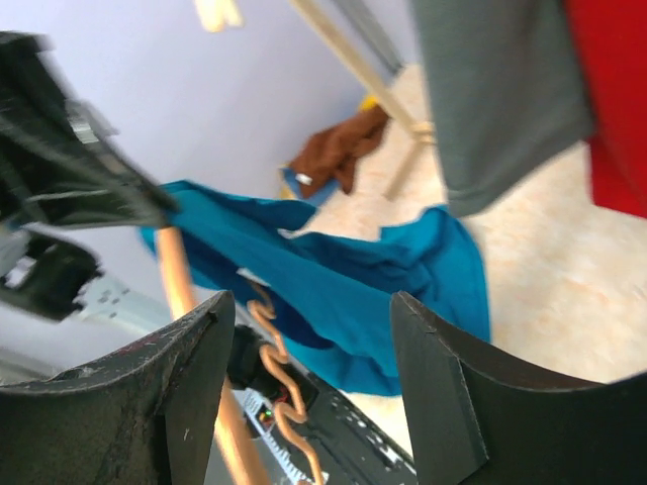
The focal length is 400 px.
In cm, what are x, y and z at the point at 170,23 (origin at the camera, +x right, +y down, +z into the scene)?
(-29.4, -42.7, 75.2)

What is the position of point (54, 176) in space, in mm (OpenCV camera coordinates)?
(-161, -41, 233)

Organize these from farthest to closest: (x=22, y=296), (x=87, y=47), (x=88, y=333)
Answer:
(x=88, y=333) > (x=87, y=47) > (x=22, y=296)

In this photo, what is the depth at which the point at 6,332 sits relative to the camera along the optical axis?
717mm

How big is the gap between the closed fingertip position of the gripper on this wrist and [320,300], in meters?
0.170

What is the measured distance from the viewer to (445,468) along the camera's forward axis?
0.086m

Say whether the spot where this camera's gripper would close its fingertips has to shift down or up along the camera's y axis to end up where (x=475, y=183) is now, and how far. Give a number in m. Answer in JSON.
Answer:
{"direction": "up", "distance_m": 0.055}

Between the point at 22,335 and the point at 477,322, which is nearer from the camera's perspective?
the point at 477,322

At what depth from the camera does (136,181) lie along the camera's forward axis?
230mm

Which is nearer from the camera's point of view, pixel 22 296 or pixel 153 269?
pixel 22 296

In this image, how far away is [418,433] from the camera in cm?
10.7

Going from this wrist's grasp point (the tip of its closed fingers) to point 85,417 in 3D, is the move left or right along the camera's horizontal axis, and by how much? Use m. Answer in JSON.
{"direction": "left", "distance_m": 0.028}

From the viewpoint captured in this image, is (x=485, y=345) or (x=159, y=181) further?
(x=159, y=181)

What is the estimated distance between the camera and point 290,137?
3.052 ft

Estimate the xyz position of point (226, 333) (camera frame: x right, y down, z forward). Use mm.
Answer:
(-33, 30, 135)

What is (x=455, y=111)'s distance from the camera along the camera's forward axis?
20.5 cm

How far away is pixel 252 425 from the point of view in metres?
0.666

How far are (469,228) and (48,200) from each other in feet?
1.662

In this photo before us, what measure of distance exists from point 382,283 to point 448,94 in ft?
1.323

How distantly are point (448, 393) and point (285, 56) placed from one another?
927 millimetres

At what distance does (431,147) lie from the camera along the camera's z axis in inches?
29.05

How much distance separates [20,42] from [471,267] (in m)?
0.502

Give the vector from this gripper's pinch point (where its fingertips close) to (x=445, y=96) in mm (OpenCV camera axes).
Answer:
(66, -97, 53)

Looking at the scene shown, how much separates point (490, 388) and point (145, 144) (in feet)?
2.739

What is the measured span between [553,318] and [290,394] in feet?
1.310

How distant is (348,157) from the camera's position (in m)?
0.885

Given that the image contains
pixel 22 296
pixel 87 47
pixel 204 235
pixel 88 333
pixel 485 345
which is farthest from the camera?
pixel 88 333
